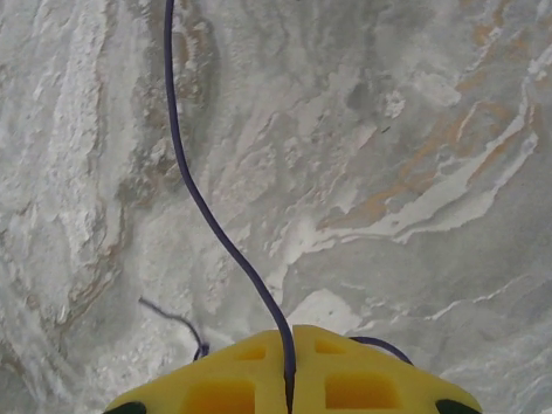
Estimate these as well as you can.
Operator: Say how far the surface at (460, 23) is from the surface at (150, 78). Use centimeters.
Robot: Roughly 14 centimeters.
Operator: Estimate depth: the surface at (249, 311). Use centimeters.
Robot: Depth: 20 centimeters.
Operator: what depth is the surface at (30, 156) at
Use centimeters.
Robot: The camera is 26 centimeters from the surface at (30, 156).
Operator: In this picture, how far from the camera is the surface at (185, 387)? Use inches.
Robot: Approximately 3 inches.
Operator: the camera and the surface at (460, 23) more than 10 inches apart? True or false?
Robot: false
